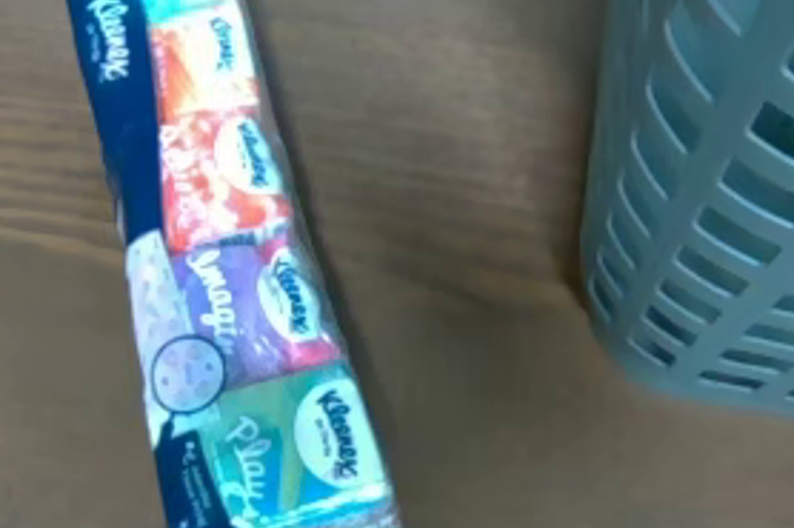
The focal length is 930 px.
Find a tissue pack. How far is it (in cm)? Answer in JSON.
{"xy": [272, 475], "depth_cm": 30.1}
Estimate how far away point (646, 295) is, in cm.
30.0
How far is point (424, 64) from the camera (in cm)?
43.8
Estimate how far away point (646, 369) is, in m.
0.359
